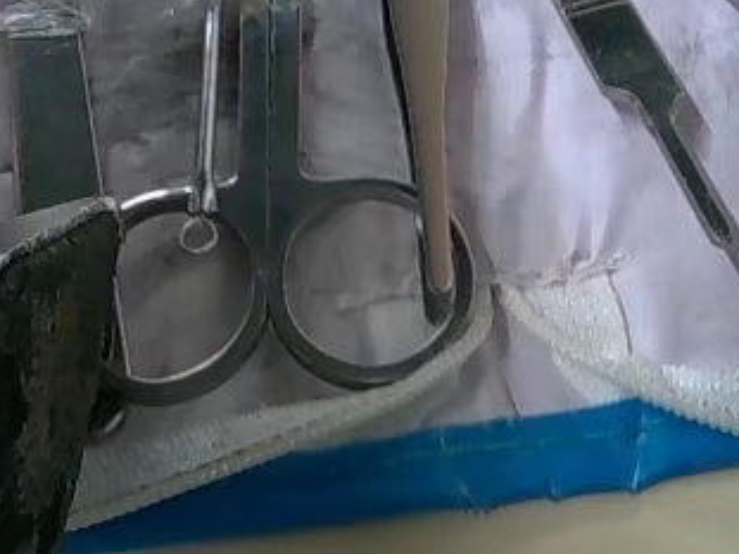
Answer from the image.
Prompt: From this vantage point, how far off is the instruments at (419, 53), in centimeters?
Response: Its depth is about 12.1 centimeters.

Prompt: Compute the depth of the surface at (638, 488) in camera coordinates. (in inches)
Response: It's roughly 3.9 inches from the lens.

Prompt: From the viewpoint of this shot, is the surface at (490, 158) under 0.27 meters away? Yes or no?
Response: yes

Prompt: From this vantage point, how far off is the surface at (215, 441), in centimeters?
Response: It's about 9.9 centimeters away.

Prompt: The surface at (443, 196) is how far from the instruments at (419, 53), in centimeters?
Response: It comes to 2.2 centimeters.

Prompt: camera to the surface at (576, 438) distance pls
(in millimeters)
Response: 102 millimeters or so.

